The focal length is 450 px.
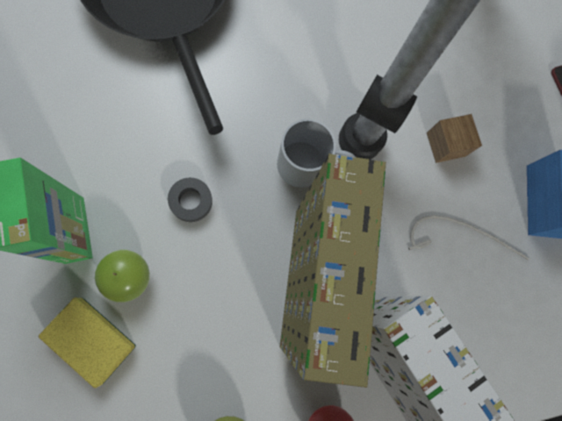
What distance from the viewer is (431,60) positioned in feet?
1.553

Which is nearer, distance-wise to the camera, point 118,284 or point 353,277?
point 353,277

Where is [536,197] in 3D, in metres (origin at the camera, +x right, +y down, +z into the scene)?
(0.386, -0.019, 0.680)

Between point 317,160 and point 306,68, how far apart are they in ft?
0.504

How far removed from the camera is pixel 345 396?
2.044ft

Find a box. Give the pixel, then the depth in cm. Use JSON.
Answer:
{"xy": [41, 215], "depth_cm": 48.8}

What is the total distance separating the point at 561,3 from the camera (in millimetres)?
778

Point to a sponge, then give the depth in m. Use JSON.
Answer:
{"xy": [87, 341], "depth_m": 0.583}

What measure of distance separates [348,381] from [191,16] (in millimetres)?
600

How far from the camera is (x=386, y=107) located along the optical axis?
0.545 meters

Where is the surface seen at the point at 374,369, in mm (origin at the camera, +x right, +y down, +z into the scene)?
(131, 222, 627)

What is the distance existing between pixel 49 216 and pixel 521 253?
65.0 cm

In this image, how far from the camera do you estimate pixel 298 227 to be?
60.1cm

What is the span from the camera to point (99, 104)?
0.678 m

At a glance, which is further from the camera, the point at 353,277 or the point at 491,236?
the point at 491,236

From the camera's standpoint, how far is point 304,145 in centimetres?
68.7

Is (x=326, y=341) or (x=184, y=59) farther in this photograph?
(x=184, y=59)

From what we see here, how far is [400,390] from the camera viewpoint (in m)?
0.543

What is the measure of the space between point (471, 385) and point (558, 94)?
1.782 feet
